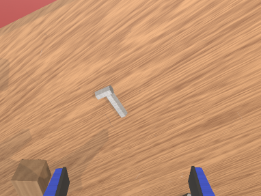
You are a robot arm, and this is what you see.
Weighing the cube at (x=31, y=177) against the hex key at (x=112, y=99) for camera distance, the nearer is the hex key.
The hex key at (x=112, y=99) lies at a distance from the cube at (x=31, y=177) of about 14 cm.
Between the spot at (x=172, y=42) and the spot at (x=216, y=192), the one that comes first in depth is the spot at (x=172, y=42).
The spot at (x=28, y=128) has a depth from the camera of 25 cm.
